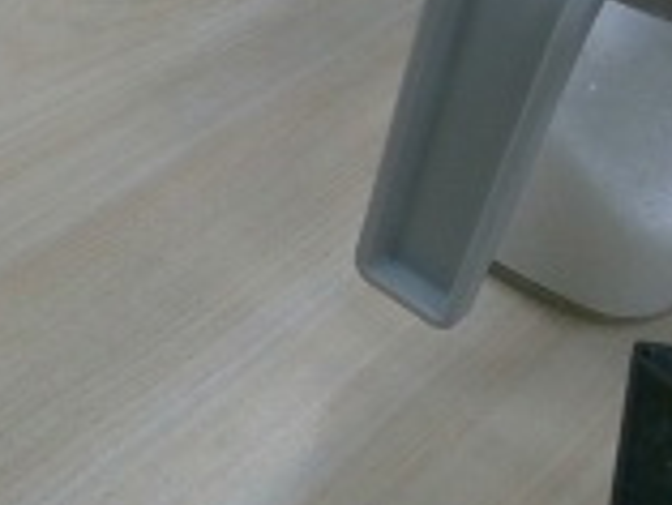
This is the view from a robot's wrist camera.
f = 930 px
Prompt: What's the depth to the surface at x=53, y=425, in centimeters? Tell me briefly.
Response: The depth of the surface at x=53, y=425 is 16.5 centimeters.

Prompt: How much distance lies between the surface at x=284, y=490 and the surface at x=6, y=468, point to point, in centimeters? Use a full sentence.
Response: The surface at x=284, y=490 and the surface at x=6, y=468 are 5.0 centimeters apart.

Prompt: How far is the surface at x=644, y=62 from the surface at x=53, y=425, in centimeters? Use a full sentence.
Response: The distance of the surface at x=644, y=62 from the surface at x=53, y=425 is about 11.8 centimeters.

Prompt: Is the surface at x=644, y=62 farther from the camera than the surface at x=288, y=121, or is it the other way around? Use a full sentence.
Response: Given the surface at x=644, y=62 and the surface at x=288, y=121, the farther one from the lens is the surface at x=288, y=121.

Prompt: How far off is the surface at x=284, y=490 from whoever took this picture, in centimeters? Use a full sentence.
Response: Looking through the camera, the surface at x=284, y=490 is about 16.4 centimeters away.

